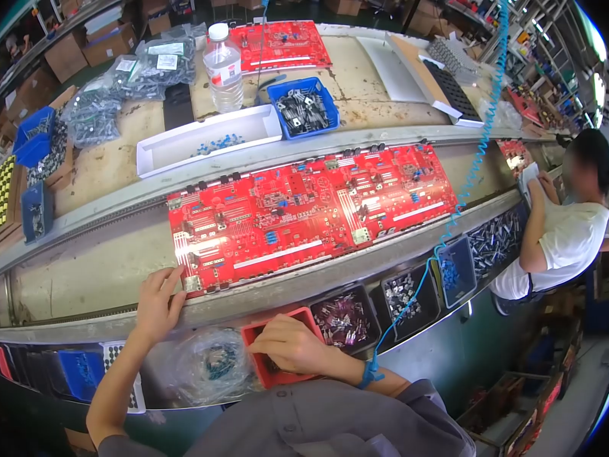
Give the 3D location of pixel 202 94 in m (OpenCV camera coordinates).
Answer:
(-0.235, -0.314, 0.443)

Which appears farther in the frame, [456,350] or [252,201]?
[456,350]

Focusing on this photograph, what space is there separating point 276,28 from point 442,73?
58.6 cm

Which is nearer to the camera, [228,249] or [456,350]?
[228,249]

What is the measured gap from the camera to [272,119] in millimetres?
461

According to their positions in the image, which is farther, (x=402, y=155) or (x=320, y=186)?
(x=402, y=155)

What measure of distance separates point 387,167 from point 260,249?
320mm

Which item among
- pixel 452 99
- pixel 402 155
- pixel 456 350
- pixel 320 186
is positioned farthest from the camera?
pixel 456 350

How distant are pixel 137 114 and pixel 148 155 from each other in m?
0.139

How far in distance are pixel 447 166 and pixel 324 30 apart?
1.889ft

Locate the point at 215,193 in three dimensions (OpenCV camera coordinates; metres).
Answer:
(-0.164, -0.065, 0.406)

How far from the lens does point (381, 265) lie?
409mm

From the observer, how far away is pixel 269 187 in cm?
42.5

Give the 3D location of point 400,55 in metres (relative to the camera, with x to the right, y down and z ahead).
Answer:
(0.273, -0.479, 0.479)

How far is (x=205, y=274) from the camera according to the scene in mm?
367

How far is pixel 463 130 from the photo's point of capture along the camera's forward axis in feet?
1.815

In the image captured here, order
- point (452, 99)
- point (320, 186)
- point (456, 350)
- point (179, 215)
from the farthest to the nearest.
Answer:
point (456, 350)
point (452, 99)
point (320, 186)
point (179, 215)

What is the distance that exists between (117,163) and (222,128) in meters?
0.261

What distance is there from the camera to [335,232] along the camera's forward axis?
423mm

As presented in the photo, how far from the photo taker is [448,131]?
0.537m

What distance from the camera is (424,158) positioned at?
19.99 inches

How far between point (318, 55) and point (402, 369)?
143.4 cm

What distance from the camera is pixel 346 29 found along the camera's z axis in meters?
0.547
